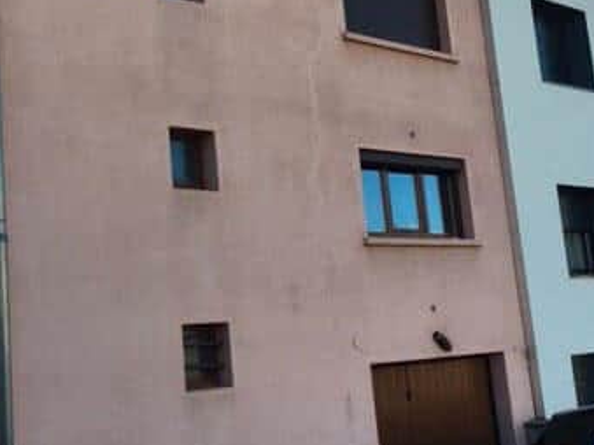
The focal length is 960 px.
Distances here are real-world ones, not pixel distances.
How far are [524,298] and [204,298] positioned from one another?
5.46 m

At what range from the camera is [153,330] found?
904cm

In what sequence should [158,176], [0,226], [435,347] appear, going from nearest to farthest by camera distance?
1. [0,226]
2. [158,176]
3. [435,347]

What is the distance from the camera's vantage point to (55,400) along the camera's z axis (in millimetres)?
8181

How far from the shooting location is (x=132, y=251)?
355 inches

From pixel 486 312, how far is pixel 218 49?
5.13 m

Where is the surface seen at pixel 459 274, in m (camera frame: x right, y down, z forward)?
(2.05, 0.65, 12.57)

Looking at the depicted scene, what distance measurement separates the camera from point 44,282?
8.31 metres

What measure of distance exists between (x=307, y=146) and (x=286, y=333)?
217 centimetres

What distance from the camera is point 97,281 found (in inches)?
342

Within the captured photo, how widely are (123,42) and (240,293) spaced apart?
2803 mm

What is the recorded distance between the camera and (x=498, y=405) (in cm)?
1296

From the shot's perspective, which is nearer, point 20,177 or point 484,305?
point 20,177

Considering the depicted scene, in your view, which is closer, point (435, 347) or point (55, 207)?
point (55, 207)

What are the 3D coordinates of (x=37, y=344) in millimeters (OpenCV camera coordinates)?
(-2225, 1051, 8166)

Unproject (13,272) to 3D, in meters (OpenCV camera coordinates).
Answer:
(-2.43, 0.43, 8.11)

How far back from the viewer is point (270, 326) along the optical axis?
1014 centimetres

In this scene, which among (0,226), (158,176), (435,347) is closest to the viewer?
(0,226)

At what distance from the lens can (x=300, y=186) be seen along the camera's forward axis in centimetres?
1078

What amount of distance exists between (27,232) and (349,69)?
196 inches

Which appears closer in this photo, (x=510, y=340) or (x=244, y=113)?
(x=244, y=113)

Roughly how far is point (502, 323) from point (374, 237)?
2.52 meters

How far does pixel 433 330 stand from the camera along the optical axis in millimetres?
12019
